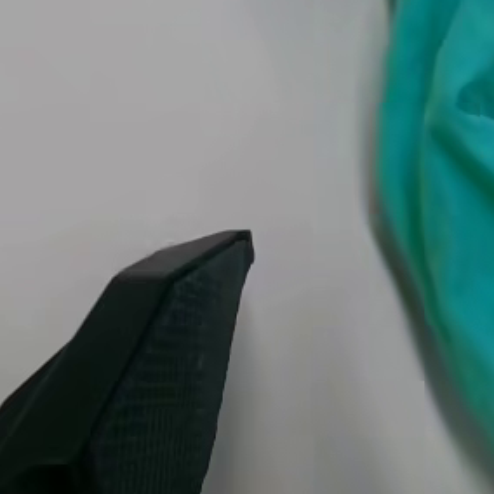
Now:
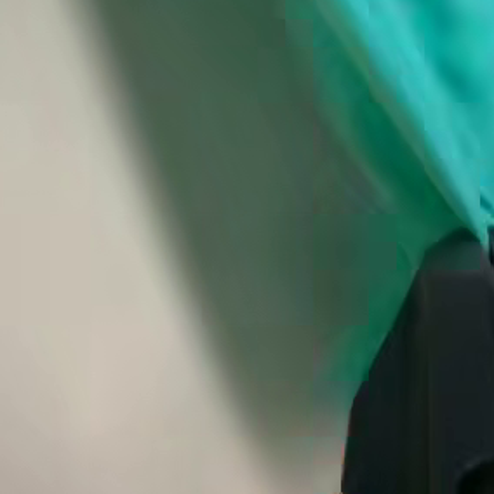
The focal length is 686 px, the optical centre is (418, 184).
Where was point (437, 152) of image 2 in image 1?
moved
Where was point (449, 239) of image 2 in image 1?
on the gripper
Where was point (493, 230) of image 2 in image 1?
on the gripper
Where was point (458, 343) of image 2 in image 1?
on the gripper
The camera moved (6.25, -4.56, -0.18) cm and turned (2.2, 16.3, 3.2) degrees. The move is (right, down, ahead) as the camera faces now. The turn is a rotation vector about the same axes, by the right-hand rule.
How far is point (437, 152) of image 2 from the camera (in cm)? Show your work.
Match in image 1: it moved, so can't triangulate
Depth ≈ 9.8 cm
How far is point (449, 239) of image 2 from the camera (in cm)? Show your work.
Match in image 1: it moves with the camera, so can't triangulate
Depth ≈ 8.7 cm
